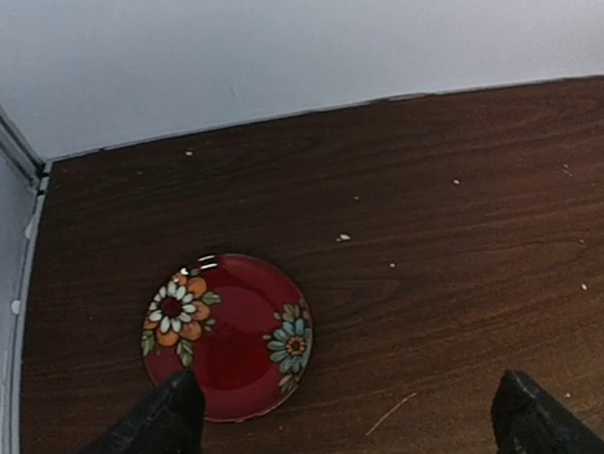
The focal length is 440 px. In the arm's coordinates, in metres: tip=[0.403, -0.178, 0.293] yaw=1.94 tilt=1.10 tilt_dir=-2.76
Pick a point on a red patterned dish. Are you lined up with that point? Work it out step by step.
Red patterned dish: at (230, 318)
Going straight down, the gripper lands at: (351, 449)
Error right in the picture ≈ -0.110 m
Error up in the picture ≈ 0.112 m
Picture right, in the arm's axes = (cos(yaw), sin(yaw)) = (cos(1.94), sin(1.94)) = (-0.361, 0.933)
Picture up, in the arm's axes = (-sin(yaw), cos(yaw)) = (-0.933, -0.361)
Move = error right × picture right + error up × picture up = -0.110 × (-0.361, 0.933) + 0.112 × (-0.933, -0.361) = (-0.065, -0.143) m
Target = tip + move = (0.403, -0.178) + (-0.065, -0.143) = (0.338, -0.321) m
Length of the move = √((-0.065)² + (-0.143)²) = 0.157 m
Lined up (within 0.02 m)? 0.157 ≥ 0.02, so no
